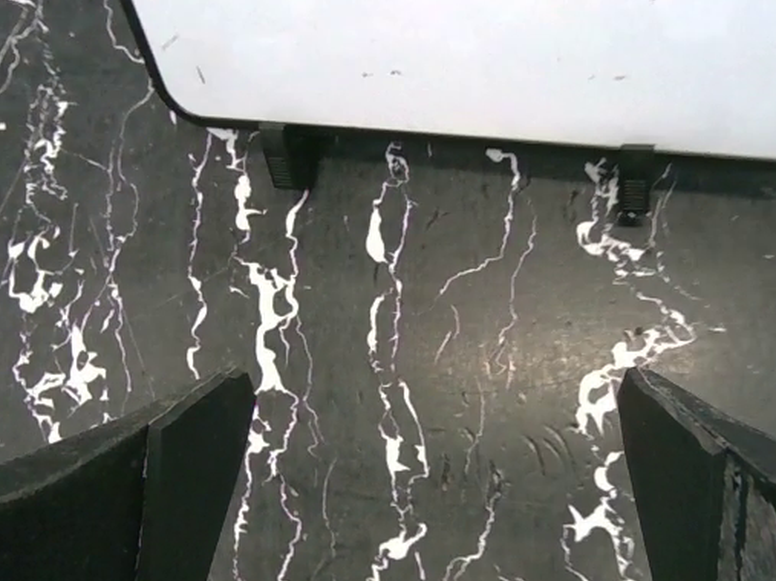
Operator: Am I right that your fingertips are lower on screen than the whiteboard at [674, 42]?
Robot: Yes.
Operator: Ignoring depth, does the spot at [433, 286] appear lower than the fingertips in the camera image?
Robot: No.
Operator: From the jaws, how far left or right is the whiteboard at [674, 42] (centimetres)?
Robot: Roughly 8.5 cm to the right.
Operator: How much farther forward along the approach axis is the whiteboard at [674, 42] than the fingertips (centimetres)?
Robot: That'd be 14.3 cm.
